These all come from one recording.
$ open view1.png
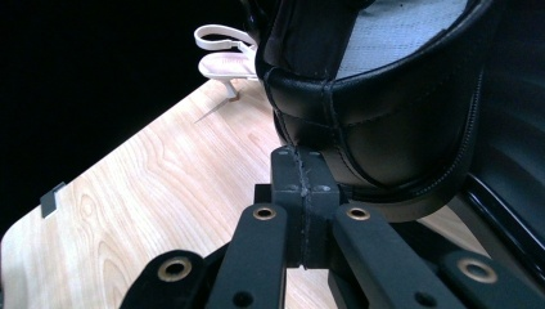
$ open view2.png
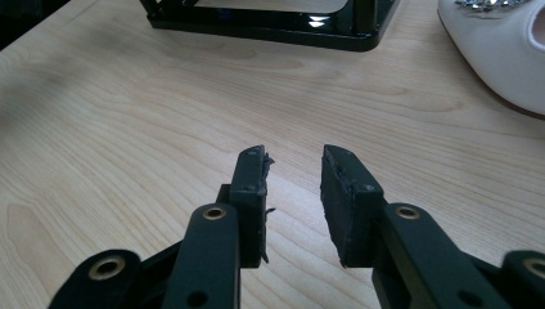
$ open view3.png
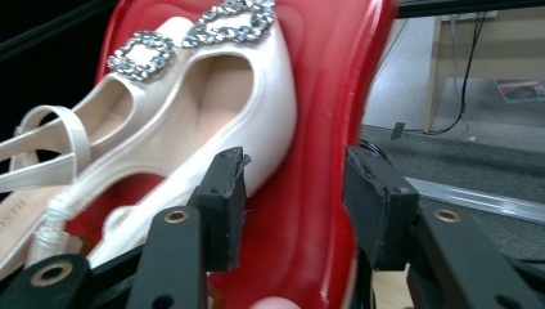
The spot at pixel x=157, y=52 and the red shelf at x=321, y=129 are 129 millimeters apart.
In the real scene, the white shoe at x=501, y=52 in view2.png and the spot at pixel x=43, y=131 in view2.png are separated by 374 millimeters, point to point.
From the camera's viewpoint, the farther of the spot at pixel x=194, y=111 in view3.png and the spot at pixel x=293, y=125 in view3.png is the spot at pixel x=194, y=111 in view3.png.
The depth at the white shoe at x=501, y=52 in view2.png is 148 millimeters.
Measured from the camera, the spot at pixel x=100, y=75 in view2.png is 304 millimeters away.
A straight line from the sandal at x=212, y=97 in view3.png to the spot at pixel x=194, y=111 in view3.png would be 17 millimeters long.
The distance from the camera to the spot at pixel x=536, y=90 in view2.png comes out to 141 millimeters.
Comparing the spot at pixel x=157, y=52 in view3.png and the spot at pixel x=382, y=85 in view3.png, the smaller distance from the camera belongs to the spot at pixel x=157, y=52 in view3.png.
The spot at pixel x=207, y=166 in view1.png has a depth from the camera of 356 millimeters.
